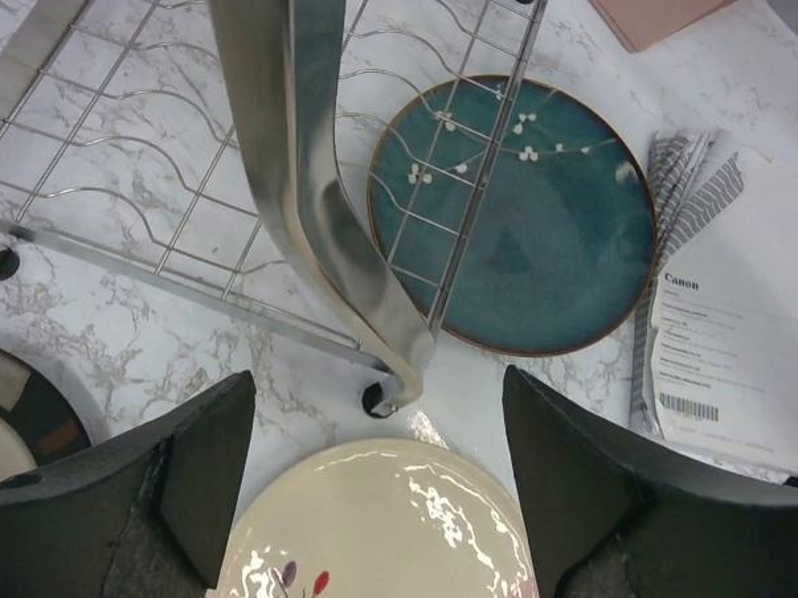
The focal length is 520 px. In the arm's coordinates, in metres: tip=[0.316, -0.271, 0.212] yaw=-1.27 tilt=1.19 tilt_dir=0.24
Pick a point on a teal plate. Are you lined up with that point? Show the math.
Teal plate: at (557, 261)
Spot straight below the gripper: (336, 439)
Error right in the image ~ 0.157 m
Error up in the image ~ 0.126 m
Image right, in the arm's axes = (cos(yaw), sin(yaw)) = (cos(-1.27), sin(-1.27)) = (0.296, -0.955)
Image up, in the arm's axes = (-sin(yaw), cos(yaw)) = (0.955, 0.296)
Move = error right * image right + error up * image up = 0.157 * (0.296, -0.955) + 0.126 * (0.955, 0.296) = (0.167, -0.113) m
Target = tip + move = (0.316, -0.271) + (0.167, -0.113) = (0.483, -0.384) m
Length of the move = sqrt(0.167**2 + (-0.113)**2) = 0.202 m
Lined up (within 0.02 m)? 0.202 >= 0.02, so no
